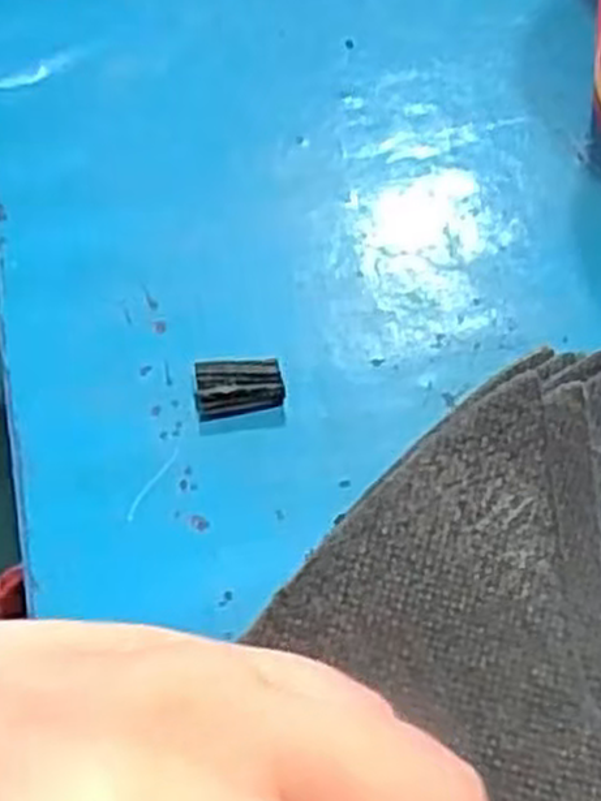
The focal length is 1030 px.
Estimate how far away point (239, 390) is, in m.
0.309
